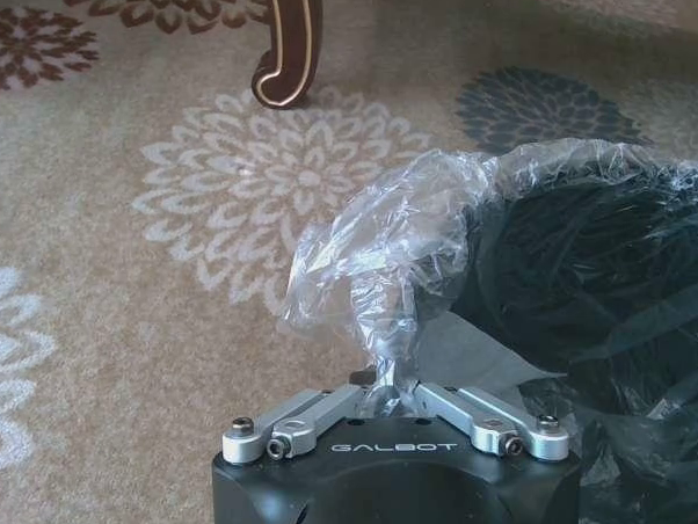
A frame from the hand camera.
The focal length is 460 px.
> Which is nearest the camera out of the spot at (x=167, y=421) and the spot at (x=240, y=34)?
spot at (x=167, y=421)
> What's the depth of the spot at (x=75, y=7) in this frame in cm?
80.2
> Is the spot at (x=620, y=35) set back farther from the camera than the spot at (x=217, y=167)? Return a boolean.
true
